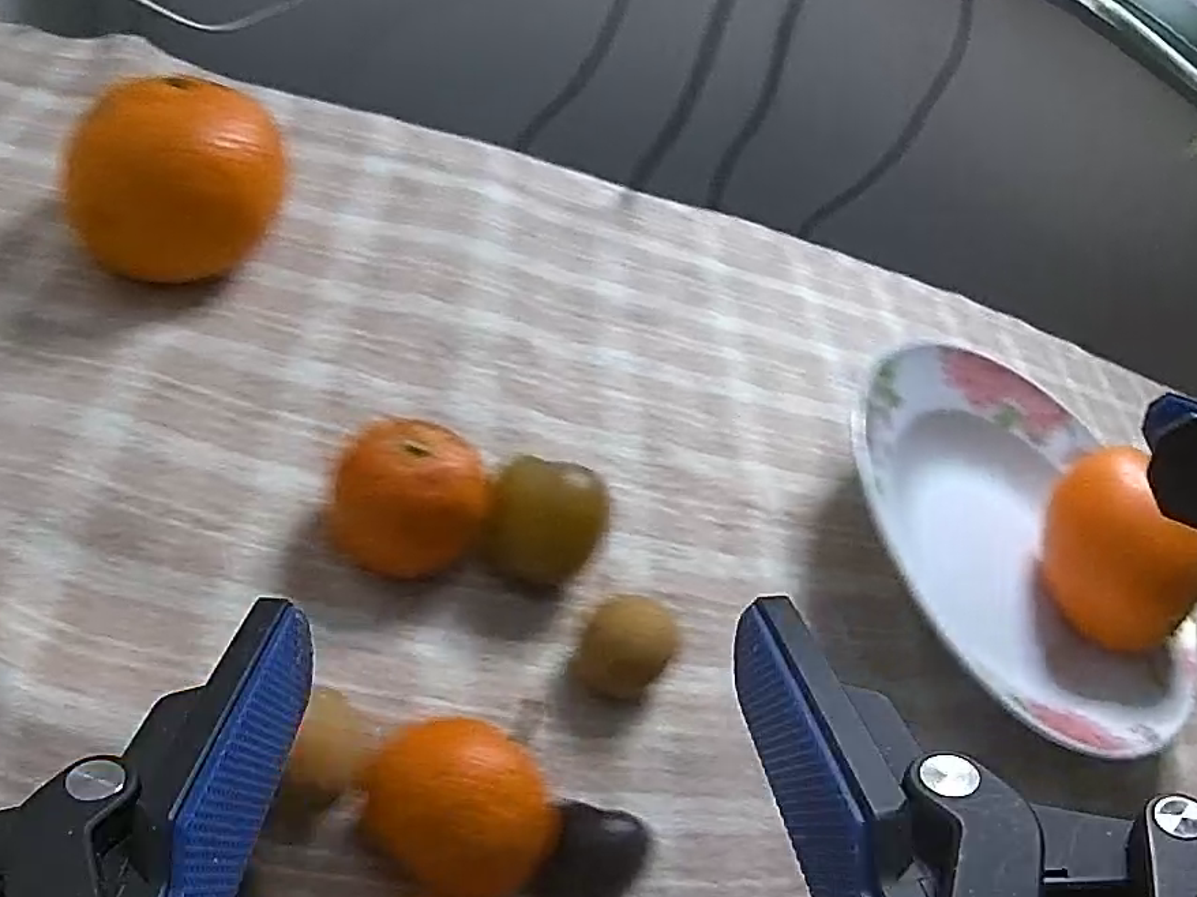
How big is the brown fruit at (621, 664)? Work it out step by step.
True size ~ 2.7 cm
Endpoints: (609, 702), (644, 596)
Size in pixels = sqrt((644 - 609)**2 + (702 - 596)**2) = 112 px
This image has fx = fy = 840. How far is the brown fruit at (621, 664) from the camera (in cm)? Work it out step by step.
Depth = focal length * true size / size in pixels = 840 * 2.7 / 112 = 20.2 cm
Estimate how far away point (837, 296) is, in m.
0.371
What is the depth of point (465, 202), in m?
0.317
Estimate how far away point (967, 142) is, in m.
0.490
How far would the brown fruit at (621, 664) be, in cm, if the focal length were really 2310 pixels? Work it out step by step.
Depth = focal length * true size / size in pixels = 2310 * 2.7 / 112 = 55.7 cm
